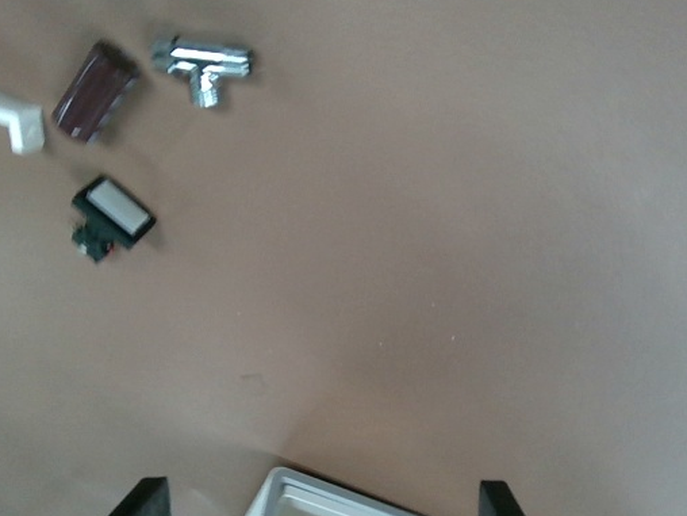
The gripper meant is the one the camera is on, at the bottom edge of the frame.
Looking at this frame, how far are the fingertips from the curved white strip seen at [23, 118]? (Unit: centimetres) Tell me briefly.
Something like 33.8 centimetres.
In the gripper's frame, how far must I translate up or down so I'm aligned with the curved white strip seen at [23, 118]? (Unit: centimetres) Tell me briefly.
The gripper should go 17.3 centimetres up.
